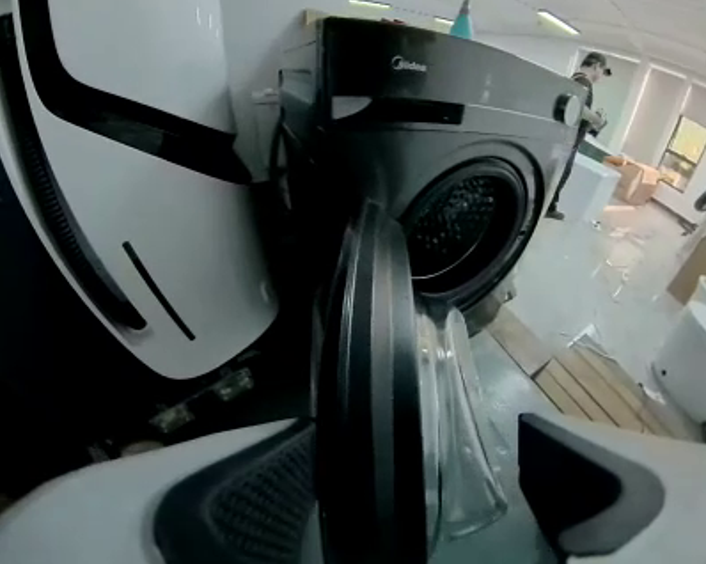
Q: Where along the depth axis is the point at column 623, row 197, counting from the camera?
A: 2741 mm
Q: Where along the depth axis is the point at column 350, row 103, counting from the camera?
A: 301 mm
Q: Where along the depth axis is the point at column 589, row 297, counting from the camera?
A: 1413 mm
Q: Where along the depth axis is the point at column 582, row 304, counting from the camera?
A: 1367 mm
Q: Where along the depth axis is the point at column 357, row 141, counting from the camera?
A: 335 mm
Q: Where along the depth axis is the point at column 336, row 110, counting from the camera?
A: 305 mm
